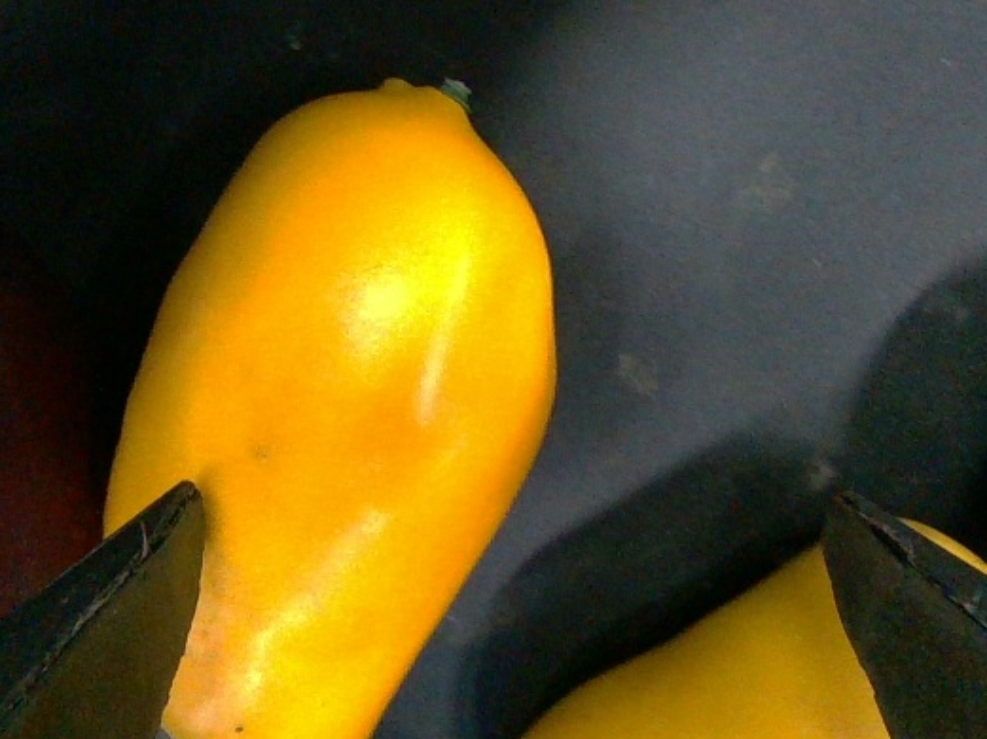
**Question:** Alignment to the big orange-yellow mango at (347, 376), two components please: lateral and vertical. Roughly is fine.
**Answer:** 2 centimeters left, 2 centimeters up.

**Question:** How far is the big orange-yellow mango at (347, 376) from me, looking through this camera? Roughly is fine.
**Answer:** 10 centimeters.

